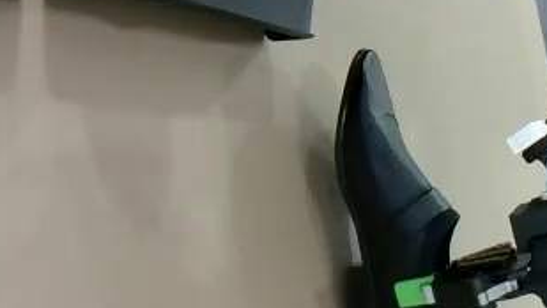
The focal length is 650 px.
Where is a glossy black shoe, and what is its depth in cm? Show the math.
Location: (404, 220)
Endpoints: (345, 200), (439, 193)
Size in the image = sqrt((439 - 345)^2 + (200 - 193)^2) = 94 px
Real size ≈ 8.4 cm
Depth = focal length * real size / size in the image = 650 * 8.4 / 94 = 58.1 cm
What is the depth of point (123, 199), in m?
0.451
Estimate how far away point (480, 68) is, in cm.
89.8
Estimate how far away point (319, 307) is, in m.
0.589
